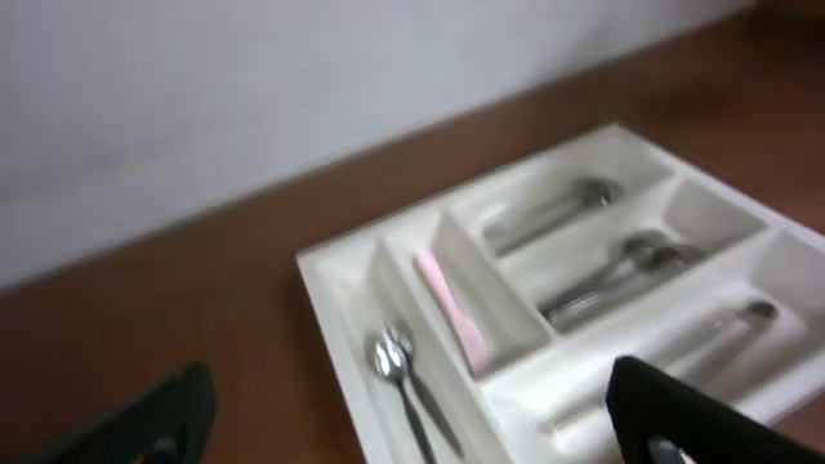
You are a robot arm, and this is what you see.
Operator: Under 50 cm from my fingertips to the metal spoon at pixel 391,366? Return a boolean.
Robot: True
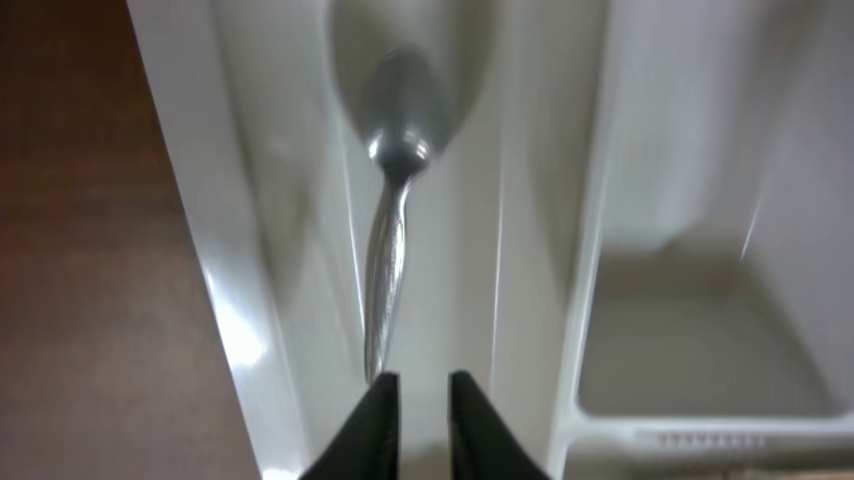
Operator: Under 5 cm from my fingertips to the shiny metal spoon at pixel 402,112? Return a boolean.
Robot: False
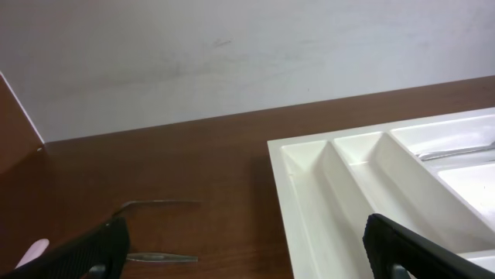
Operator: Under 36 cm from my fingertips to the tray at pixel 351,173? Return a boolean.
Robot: True
